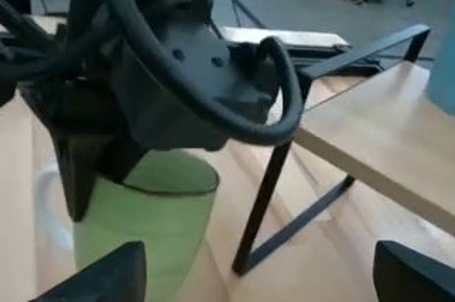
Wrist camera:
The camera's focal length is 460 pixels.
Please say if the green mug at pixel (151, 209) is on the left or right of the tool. left
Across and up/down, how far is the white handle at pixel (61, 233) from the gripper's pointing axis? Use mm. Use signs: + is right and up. (-142, -117)
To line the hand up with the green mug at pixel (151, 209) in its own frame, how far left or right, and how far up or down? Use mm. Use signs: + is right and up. (-50, -49)
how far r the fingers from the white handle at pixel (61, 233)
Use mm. 302
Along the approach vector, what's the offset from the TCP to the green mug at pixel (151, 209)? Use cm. 13.7
